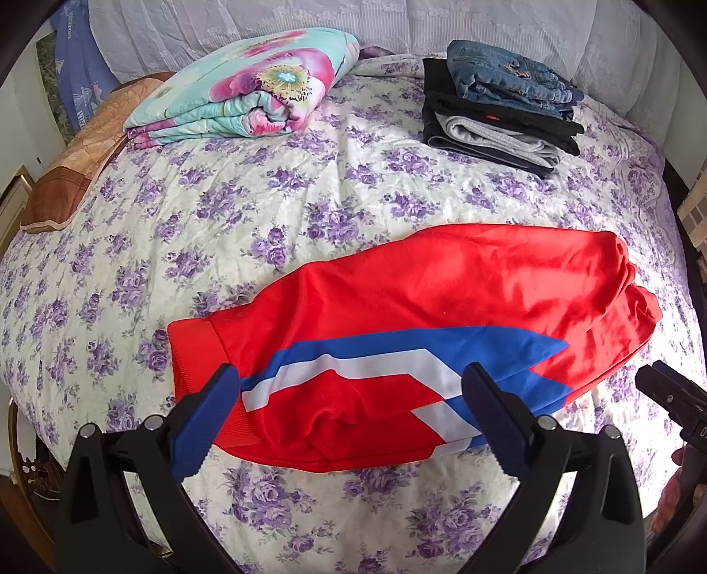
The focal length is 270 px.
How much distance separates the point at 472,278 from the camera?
0.249 metres

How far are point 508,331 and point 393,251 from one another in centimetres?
13.5

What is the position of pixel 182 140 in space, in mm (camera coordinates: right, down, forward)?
(-323, -289, 392)

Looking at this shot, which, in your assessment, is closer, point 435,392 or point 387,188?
point 435,392

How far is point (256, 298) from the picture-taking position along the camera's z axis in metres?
0.211

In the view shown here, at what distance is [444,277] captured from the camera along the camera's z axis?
0.816 feet

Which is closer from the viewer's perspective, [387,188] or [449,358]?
[449,358]

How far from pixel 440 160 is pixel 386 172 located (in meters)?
0.096

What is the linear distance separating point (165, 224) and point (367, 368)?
0.993 ft

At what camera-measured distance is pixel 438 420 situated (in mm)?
198

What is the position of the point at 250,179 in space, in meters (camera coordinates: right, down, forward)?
(-0.129, -0.144, 0.315)

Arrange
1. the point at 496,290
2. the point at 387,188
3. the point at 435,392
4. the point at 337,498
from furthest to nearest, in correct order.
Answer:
the point at 387,188, the point at 496,290, the point at 435,392, the point at 337,498

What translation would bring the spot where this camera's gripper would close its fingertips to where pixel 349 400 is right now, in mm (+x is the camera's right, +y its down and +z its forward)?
(0, 50, 66)

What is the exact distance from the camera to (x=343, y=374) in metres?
0.216

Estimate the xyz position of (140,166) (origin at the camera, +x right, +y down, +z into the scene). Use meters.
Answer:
(-0.394, -0.233, 0.357)

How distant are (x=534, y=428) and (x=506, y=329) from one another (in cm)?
18.7

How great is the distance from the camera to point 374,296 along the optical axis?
0.791 ft

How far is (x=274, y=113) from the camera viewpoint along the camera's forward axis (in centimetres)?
34.2

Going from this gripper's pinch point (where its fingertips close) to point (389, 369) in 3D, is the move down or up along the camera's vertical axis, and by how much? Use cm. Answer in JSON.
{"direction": "down", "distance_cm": 3.2}

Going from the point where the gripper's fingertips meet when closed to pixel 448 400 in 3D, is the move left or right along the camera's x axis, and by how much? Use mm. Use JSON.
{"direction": "right", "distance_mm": 84}

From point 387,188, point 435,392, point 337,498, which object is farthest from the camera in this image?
point 387,188

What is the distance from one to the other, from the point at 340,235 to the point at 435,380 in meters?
0.175

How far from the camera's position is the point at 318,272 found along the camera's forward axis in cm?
23.5

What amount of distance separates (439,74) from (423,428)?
0.539m

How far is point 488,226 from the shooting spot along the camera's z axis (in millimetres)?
286

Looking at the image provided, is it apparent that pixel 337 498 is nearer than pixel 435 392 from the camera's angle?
Yes

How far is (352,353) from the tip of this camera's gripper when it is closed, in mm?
98
